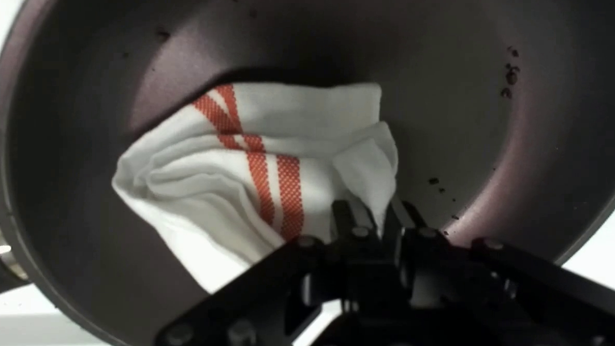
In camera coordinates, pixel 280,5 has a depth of 17.5 cm.
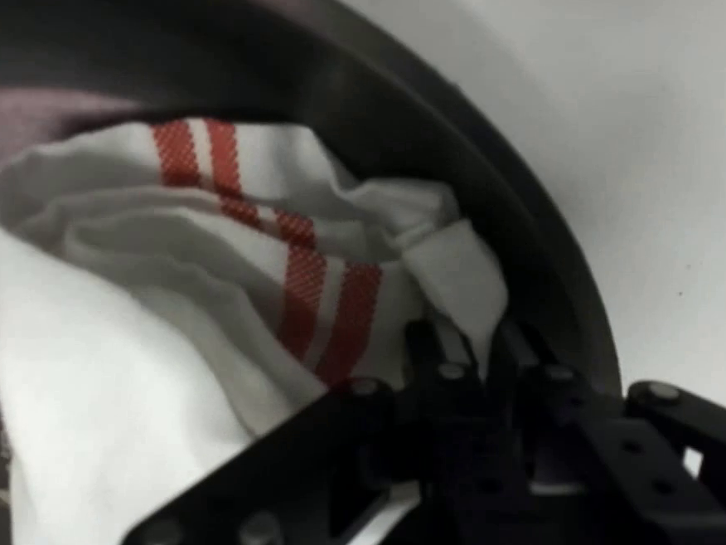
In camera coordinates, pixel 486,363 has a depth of 15.3 cm.
